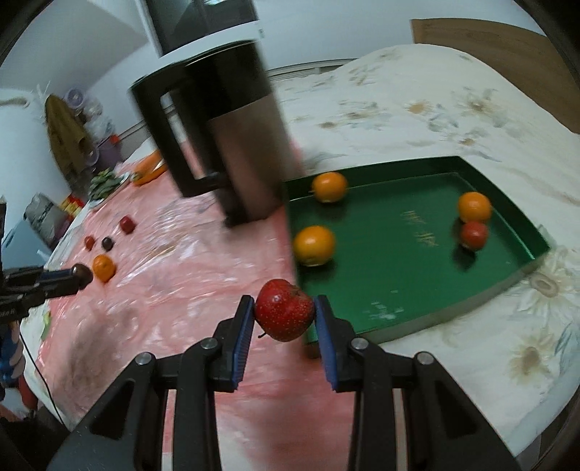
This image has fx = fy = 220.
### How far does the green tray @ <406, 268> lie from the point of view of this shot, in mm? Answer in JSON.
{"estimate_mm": 189}

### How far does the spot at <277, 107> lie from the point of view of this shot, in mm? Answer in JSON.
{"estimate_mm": 241}

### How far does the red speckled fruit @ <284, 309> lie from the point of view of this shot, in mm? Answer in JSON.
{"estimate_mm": 103}

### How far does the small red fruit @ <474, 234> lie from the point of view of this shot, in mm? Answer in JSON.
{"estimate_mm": 161}

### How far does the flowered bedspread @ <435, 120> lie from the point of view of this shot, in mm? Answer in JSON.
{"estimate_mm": 393}

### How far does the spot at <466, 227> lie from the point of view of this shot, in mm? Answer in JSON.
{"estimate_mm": 171}

